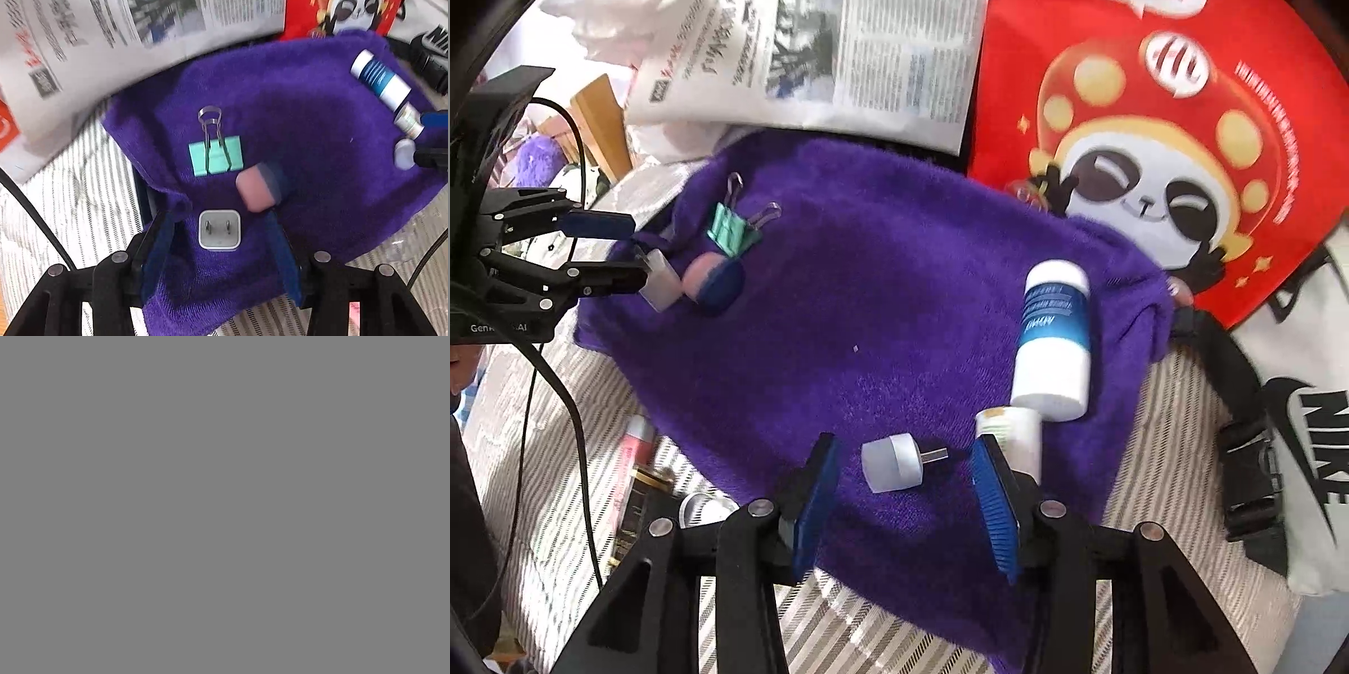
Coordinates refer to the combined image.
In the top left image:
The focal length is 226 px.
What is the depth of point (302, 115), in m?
0.209
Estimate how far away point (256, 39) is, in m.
0.214
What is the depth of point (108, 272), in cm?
6.4
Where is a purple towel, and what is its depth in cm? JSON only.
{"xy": [298, 128], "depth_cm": 20.2}
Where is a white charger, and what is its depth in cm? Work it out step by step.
Location: (220, 230)
Edge pixels: (199, 230), (241, 230)
Apparent size = 241 - 199 = 42 px
Real size: about 2.7 cm
Distance from the camera = focal length * real size / apparent size = 226 * 2.7 / 42 = 14.5 cm
